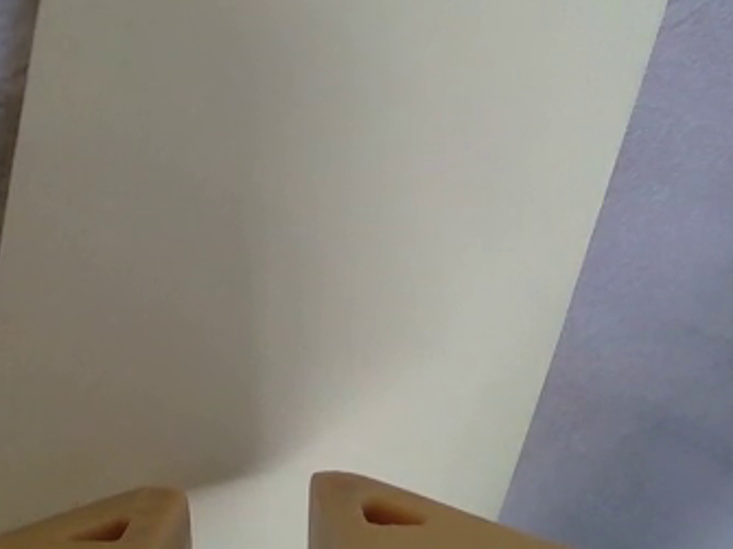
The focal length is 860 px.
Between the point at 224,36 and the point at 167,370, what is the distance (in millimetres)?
33

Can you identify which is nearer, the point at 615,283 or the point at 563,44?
the point at 563,44

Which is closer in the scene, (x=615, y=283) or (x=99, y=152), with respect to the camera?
(x=99, y=152)

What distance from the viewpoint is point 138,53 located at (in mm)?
67

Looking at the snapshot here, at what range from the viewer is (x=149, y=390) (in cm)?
8.3

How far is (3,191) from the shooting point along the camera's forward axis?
2.48 inches

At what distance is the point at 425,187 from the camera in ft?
0.339

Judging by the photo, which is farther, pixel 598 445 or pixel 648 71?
pixel 598 445

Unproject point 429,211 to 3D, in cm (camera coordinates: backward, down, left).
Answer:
(-10.6, -0.8, -0.7)

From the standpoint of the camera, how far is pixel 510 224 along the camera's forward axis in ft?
0.395

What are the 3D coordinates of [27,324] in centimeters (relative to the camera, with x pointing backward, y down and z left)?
(-6.9, 0.4, 2.9)

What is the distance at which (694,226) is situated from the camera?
0.168 metres

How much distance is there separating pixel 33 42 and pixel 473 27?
0.054m

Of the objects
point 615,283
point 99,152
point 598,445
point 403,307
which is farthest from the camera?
point 598,445

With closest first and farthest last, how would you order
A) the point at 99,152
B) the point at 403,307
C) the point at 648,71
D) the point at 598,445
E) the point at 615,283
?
the point at 99,152, the point at 403,307, the point at 648,71, the point at 615,283, the point at 598,445

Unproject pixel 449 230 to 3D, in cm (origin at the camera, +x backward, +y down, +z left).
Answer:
(-11.0, -0.6, -1.0)

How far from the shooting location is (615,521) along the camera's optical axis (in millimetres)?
200

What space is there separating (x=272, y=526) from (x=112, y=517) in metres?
0.030

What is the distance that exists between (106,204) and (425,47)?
0.041 metres

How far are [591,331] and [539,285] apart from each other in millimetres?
24

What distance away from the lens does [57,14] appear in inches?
2.38

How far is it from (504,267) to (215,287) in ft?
0.171

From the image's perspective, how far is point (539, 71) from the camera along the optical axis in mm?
111
